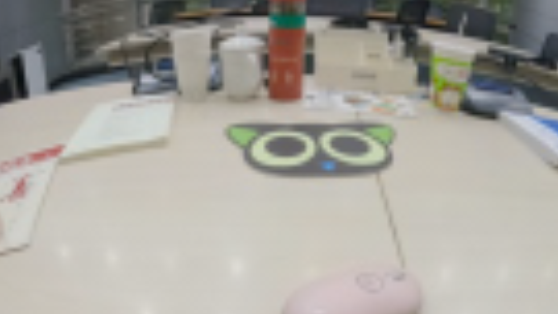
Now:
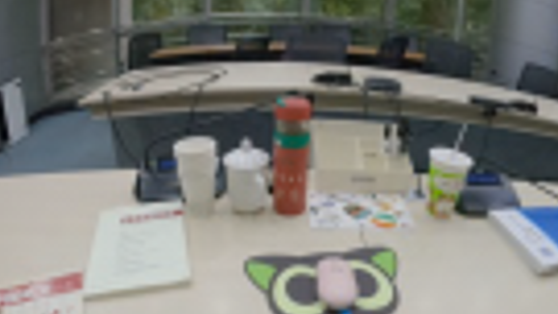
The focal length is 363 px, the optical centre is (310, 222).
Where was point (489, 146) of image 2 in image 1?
hidden
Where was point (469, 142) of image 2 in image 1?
hidden
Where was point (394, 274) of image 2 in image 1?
[389, 142]
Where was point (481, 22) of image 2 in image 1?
[507, 3]
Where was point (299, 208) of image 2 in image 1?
[295, 94]
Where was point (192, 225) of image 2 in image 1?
[182, 107]
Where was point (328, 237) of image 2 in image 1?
[321, 114]
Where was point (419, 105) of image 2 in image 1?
hidden
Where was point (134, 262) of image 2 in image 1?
[116, 131]
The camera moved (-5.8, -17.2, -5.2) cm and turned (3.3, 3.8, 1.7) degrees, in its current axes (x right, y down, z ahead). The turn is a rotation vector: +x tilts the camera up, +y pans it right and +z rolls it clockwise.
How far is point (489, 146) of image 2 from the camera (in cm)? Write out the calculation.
Same point in image 1: hidden, so can't triangulate
Depth by eye ≈ 220.1 cm
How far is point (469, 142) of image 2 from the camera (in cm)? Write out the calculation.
Same point in image 1: hidden, so can't triangulate
Depth by eye ≈ 213.8 cm
